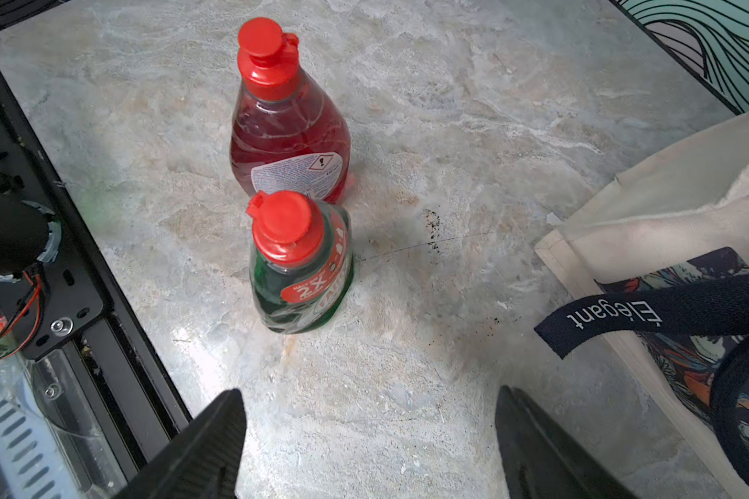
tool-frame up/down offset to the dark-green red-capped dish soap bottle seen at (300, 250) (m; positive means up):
0.020
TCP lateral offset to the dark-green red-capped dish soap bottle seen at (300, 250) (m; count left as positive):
0.027
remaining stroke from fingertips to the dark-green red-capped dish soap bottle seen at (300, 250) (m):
0.051
